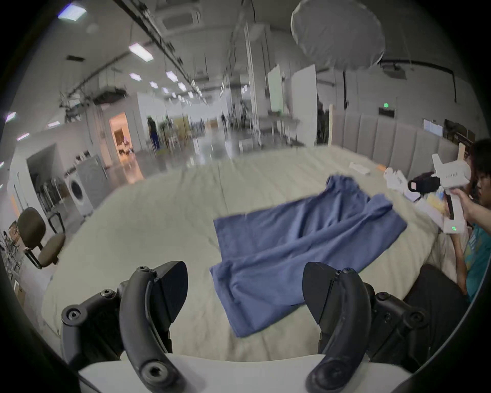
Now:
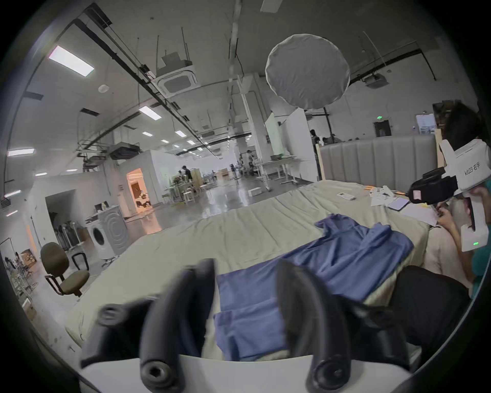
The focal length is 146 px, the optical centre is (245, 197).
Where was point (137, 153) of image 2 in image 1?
[122, 96]
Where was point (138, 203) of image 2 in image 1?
[121, 151]
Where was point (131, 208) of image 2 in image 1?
[113, 157]
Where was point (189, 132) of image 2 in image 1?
[182, 76]
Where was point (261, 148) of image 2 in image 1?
[258, 102]
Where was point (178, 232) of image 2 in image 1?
[160, 181]
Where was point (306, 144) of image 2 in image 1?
[309, 107]
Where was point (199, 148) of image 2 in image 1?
[189, 94]
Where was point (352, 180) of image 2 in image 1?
[362, 153]
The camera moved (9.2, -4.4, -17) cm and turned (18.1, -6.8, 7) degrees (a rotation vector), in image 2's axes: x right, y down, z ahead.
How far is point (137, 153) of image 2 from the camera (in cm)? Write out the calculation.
Match in image 1: (122, 96)
Lens distortion: too large to triangulate
Depth by eye ≈ 584.3 cm
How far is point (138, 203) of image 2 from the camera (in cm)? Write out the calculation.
Match in image 1: (121, 151)
Lens distortion: too large to triangulate
Depth by eye ≈ 607.1 cm
